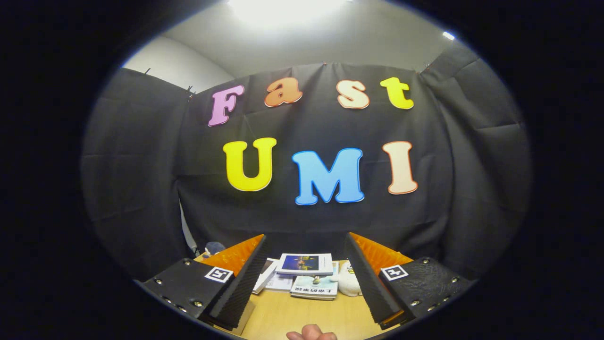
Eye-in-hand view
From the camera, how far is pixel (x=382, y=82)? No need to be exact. 30 in.
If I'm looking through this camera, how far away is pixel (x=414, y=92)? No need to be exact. 28 in.
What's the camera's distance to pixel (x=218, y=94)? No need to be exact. 38 in.
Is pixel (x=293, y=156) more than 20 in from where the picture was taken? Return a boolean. True
